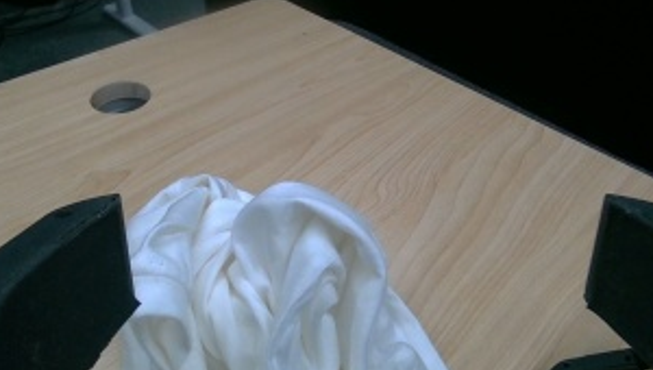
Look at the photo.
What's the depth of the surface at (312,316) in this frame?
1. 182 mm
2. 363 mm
1
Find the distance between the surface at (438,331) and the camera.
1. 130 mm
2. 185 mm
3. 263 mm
3
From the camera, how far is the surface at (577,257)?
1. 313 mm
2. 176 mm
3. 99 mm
1
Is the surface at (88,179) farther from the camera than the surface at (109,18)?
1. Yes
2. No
2
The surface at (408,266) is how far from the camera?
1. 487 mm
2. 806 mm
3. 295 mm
3
